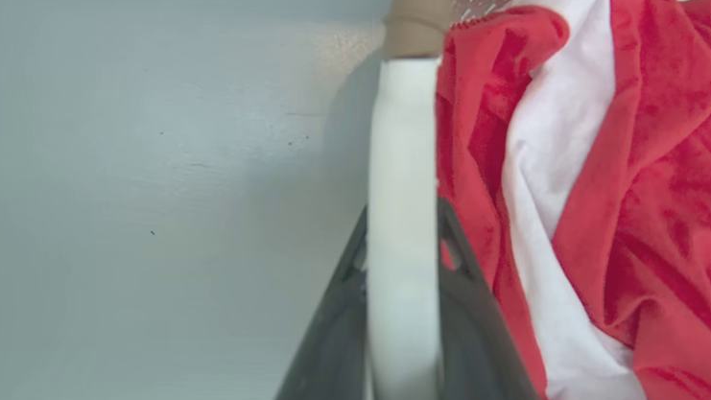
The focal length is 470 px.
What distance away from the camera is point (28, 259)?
0.709 ft

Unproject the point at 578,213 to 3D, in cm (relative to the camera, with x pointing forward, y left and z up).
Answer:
(14.1, -7.0, -0.4)

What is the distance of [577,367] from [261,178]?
0.156 m

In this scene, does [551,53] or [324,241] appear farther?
[324,241]

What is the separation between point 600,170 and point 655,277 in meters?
0.038

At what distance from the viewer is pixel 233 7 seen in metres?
0.218

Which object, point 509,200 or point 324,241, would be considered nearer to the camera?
point 509,200

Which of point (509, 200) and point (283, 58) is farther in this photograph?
point (283, 58)

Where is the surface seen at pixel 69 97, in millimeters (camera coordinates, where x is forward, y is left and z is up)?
(214, 123, 45)

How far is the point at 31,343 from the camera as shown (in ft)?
0.718

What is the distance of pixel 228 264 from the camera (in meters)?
0.227

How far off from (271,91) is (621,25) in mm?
149

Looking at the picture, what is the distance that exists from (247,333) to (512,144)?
0.156 meters

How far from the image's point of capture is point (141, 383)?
22.6 cm

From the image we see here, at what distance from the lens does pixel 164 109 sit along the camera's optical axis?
0.219 m

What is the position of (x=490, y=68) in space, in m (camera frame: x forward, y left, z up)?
(0.138, -0.041, 0.040)

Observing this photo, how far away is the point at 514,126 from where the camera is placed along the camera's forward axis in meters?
0.139

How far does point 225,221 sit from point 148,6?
0.332 feet

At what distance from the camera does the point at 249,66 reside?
222 mm

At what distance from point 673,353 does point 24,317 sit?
0.256m

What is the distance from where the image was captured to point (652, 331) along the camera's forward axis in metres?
0.136
